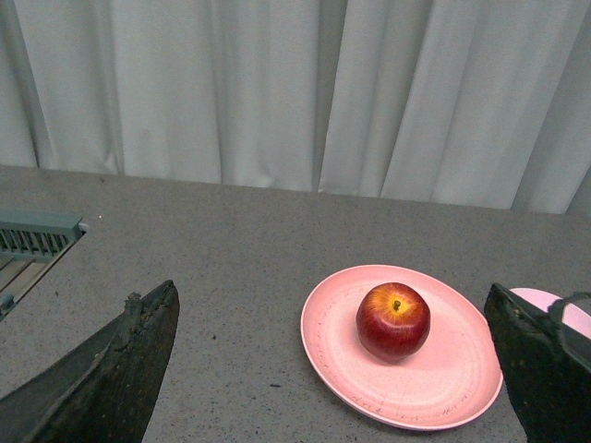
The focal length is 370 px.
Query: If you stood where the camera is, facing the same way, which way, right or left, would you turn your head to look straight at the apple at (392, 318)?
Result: right
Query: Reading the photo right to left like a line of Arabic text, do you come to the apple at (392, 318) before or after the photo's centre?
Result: before
